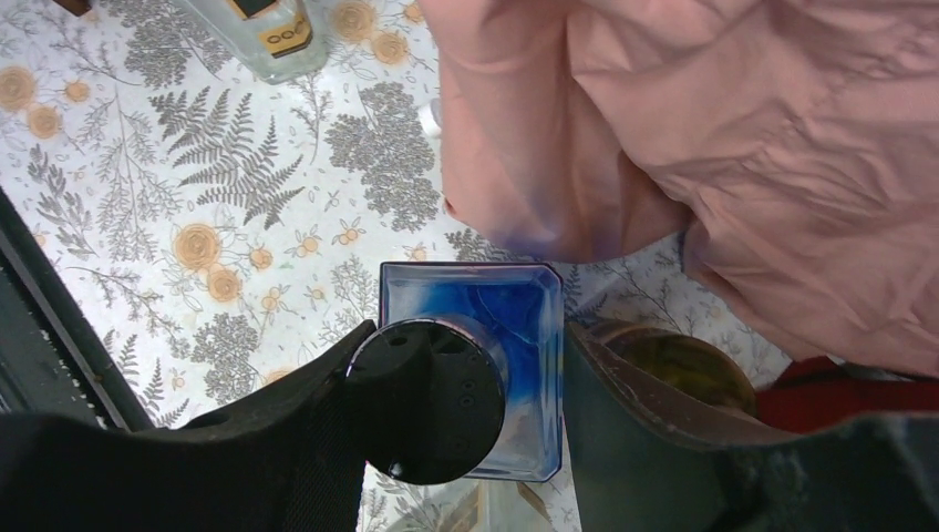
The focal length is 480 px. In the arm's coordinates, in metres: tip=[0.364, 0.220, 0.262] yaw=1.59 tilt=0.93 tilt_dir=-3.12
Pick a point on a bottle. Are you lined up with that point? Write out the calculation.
Bottle: pixel (262, 28)
Spot straight below the gripper: (471, 330)
Gap right in the image ≈ -0.147 m
Gap up in the image ≈ 0.198 m
Image right, in the arm's axes = (cos(yaw), sin(yaw)) = (cos(1.59), sin(1.59)) = (-0.019, 1.000)
Image up, in the arm's axes = (-sin(yaw), cos(yaw)) = (-1.000, -0.019)
Move = gap right * image right + gap up * image up = -0.147 * (-0.019, 1.000) + 0.198 * (-1.000, -0.019) = (-0.195, -0.151) m
New position = tip + move = (0.364, 0.220) + (-0.195, -0.151) = (0.169, 0.069) m
Length of the move = sqrt((-0.195)^2 + (-0.151)^2) = 0.247 m
Lined up (within 0.02 m)? 0.247 >= 0.02, so no
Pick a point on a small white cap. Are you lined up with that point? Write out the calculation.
Small white cap: pixel (429, 113)
Spot straight below the gripper: (471, 330)
Gap right in the image ≈ -0.040 m
Gap up in the image ≈ 0.169 m
Image right, in the arm's axes = (cos(yaw), sin(yaw)) = (cos(1.59), sin(1.59)) = (-0.019, 1.000)
Image up, in the arm's axes = (-sin(yaw), cos(yaw)) = (-1.000, -0.019)
Move = gap right * image right + gap up * image up = -0.040 * (-0.019, 1.000) + 0.169 * (-1.000, -0.019) = (-0.168, -0.043) m
New position = tip + move = (0.364, 0.220) + (-0.168, -0.043) = (0.196, 0.177) m
Length of the move = sqrt((-0.168)^2 + (-0.043)^2) = 0.173 m
Lined up (within 0.02 m)? 0.173 >= 0.02, so no
